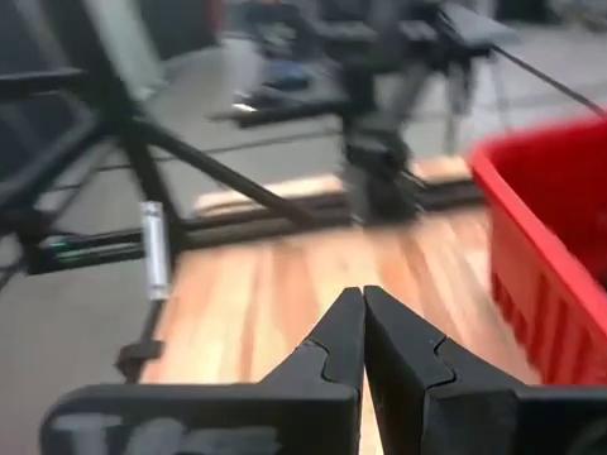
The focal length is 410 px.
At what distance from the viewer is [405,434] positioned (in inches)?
2.69

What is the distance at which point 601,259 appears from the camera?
513mm

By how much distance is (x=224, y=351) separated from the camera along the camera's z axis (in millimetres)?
532

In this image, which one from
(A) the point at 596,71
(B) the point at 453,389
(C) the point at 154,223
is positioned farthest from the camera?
(A) the point at 596,71

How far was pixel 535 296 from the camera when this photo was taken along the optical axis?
0.379 meters

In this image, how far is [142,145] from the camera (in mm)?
611

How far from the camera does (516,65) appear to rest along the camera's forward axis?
350.4 centimetres

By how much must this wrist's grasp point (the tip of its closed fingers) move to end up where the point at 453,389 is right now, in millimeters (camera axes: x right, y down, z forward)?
(5, 3, -53)

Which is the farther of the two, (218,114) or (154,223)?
(218,114)

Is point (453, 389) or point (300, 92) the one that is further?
point (300, 92)

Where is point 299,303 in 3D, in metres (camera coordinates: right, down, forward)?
(-0.005, 0.107, 0.577)

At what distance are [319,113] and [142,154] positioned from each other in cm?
53.9

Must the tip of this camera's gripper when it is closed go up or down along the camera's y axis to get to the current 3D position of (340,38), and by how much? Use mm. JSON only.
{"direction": "up", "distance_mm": 206}

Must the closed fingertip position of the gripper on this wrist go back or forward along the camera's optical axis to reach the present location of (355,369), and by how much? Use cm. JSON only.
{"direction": "back", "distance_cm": 4.6}

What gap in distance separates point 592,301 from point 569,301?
0.018 m

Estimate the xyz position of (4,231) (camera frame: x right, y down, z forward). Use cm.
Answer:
(-49.0, 0.7, 69.2)

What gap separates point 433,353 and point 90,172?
12.042 feet

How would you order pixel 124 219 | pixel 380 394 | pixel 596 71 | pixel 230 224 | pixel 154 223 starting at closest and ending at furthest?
pixel 380 394 < pixel 154 223 < pixel 230 224 < pixel 124 219 < pixel 596 71

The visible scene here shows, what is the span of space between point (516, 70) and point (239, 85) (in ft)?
10.342

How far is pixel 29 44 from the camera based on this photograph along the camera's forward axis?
2916 mm

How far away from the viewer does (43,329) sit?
6.189 ft

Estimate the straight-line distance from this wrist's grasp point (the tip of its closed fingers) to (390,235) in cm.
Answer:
56.2

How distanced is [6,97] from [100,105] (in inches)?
6.50

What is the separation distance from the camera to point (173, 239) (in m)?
0.703

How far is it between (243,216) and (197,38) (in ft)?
15.342

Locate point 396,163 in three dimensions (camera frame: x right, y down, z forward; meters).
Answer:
(0.146, -0.100, 0.635)
